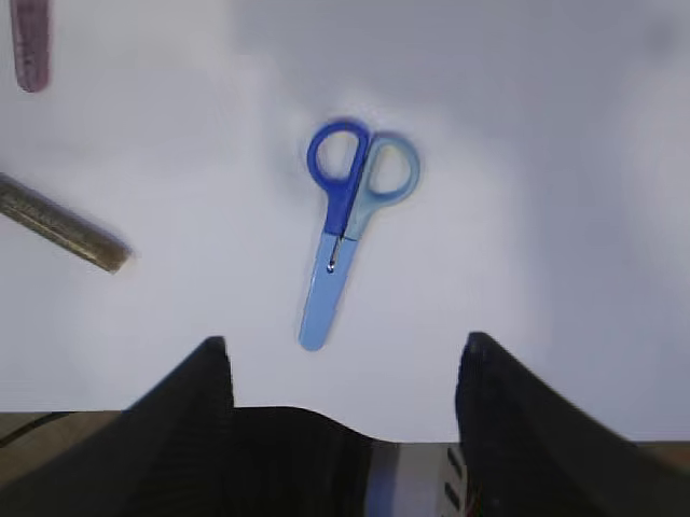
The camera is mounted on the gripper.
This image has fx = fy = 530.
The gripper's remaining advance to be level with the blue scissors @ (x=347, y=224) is 135mm.
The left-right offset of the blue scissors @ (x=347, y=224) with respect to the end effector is 5mm right.
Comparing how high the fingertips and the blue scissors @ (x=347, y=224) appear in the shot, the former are lower.
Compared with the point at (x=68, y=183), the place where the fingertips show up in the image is lower.
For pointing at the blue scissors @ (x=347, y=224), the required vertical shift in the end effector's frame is down.
